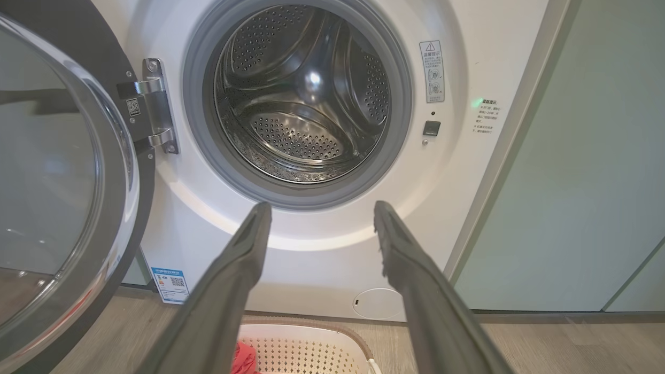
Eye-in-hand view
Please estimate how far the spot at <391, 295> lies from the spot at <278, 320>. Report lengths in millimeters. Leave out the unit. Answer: 241
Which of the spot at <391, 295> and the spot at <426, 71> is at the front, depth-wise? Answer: spot at <426, 71>
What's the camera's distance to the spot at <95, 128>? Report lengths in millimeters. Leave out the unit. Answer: 262
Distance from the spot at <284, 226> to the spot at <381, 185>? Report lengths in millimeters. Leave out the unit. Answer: 196
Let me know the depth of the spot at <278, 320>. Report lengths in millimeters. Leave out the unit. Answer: 470
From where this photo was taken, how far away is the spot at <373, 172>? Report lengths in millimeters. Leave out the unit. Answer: 435
